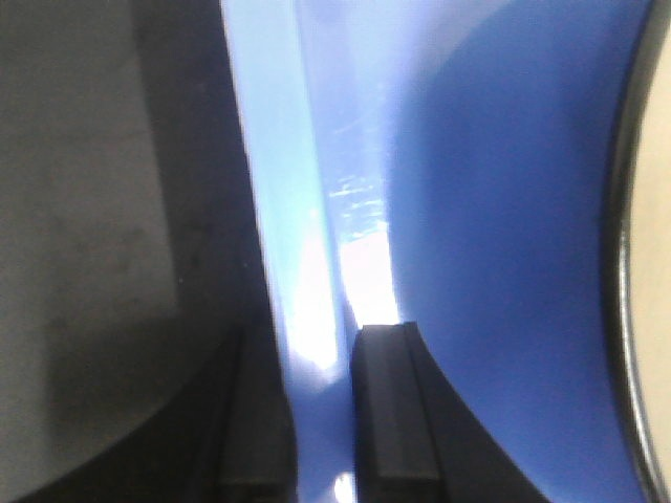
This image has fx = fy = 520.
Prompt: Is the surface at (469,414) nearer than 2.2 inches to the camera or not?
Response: no

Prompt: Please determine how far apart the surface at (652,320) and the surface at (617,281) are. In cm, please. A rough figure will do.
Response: approx. 4 centimeters

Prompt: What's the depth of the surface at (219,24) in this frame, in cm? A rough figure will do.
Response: approx. 13 centimeters

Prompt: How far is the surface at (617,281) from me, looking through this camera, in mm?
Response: approx. 98 millimeters

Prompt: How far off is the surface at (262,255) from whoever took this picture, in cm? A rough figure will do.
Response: approx. 13 centimeters

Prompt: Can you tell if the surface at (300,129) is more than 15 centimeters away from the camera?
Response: no

